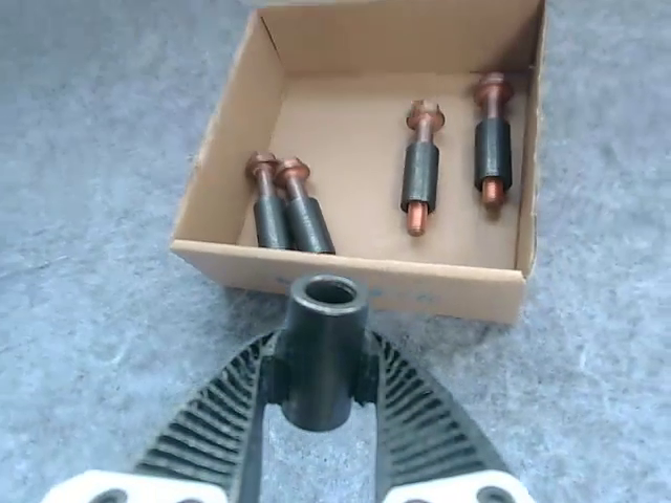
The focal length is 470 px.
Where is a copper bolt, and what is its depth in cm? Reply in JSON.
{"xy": [262, 165], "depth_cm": 26.7}
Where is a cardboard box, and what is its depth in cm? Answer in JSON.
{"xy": [325, 78], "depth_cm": 30.4}
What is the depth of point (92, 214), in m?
0.30
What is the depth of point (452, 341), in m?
0.22
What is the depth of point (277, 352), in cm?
11.5
